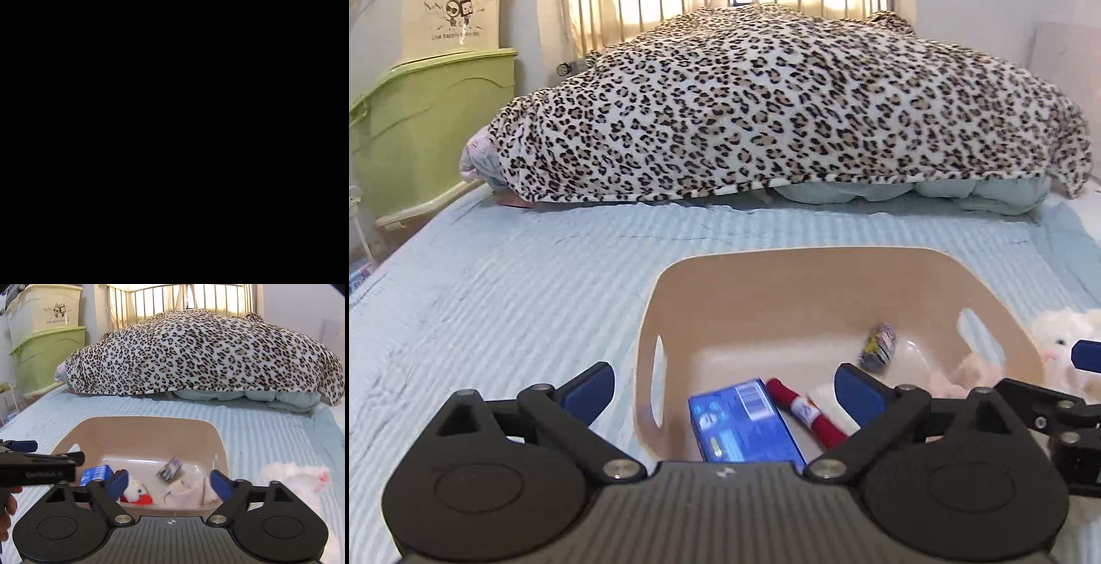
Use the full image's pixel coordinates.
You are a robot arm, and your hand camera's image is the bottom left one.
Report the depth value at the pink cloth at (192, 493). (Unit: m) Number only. 0.207
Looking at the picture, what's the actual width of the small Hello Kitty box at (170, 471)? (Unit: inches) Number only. 1.2
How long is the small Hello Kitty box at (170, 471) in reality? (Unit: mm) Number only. 54
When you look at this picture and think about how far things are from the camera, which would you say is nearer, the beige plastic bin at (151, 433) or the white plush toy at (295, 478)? white plush toy
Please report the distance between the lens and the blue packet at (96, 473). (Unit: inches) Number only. 11.5
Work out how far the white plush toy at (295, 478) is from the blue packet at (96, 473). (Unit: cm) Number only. 34.3
